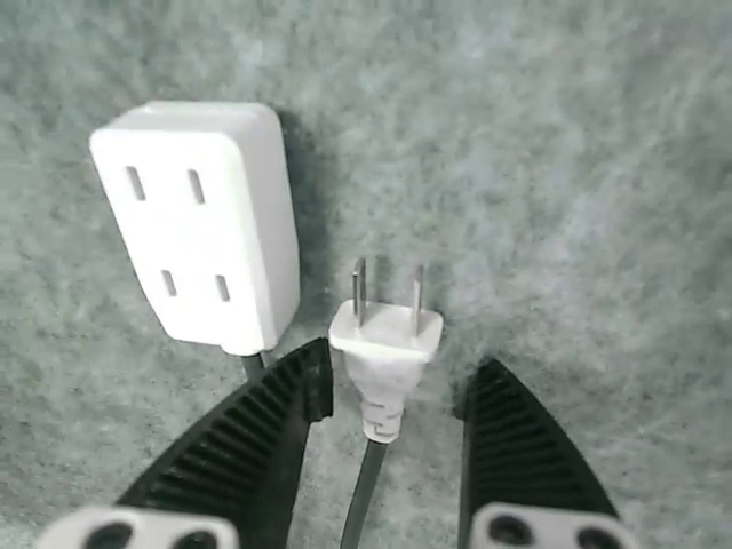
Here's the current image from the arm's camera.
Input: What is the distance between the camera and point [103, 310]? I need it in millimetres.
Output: Around 140 millimeters.
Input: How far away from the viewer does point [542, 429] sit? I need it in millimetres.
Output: Depth: 95 millimeters.
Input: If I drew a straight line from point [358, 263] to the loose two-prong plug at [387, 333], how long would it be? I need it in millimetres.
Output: They're about 16 millimeters apart.
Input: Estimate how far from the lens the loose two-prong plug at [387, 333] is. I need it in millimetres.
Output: Maybe 109 millimeters.
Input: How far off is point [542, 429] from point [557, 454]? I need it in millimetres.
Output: They're about 6 millimeters apart.
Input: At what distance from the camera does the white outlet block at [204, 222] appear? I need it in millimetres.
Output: About 95 millimeters.
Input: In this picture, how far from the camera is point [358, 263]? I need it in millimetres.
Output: Depth: 111 millimeters.
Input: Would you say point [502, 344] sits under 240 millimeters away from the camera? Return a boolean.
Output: True
